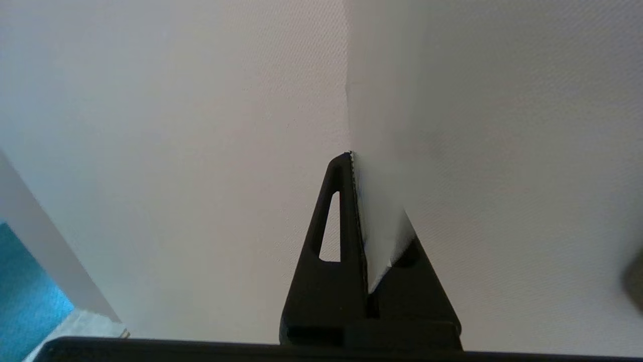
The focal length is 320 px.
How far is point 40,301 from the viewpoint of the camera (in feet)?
3.67

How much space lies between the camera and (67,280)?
0.96m

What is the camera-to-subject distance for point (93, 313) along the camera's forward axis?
3.500 ft

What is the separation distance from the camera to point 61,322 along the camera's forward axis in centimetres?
105.9

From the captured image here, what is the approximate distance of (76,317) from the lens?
42.17 inches

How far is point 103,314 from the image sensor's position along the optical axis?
1.04 meters

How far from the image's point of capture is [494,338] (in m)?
0.20

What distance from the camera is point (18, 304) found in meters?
1.12
